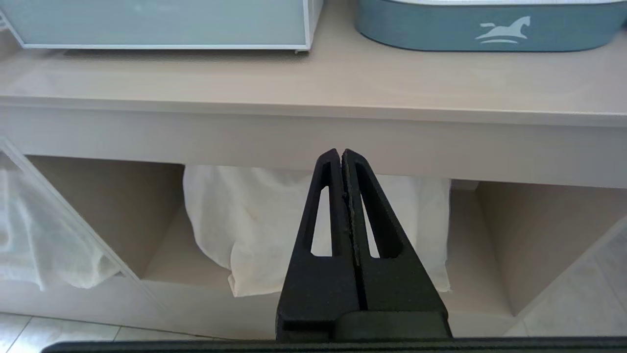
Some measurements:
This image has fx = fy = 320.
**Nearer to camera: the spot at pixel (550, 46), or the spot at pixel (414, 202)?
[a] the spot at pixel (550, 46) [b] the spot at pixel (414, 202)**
[a]

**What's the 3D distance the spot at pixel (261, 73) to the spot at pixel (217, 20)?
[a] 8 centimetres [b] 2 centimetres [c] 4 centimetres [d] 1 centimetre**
[a]

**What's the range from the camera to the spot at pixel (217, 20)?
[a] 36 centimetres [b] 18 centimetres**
[a]

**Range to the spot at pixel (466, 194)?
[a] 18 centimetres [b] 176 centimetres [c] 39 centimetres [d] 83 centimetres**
[d]

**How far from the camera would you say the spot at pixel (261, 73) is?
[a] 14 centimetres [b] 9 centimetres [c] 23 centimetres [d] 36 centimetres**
[d]

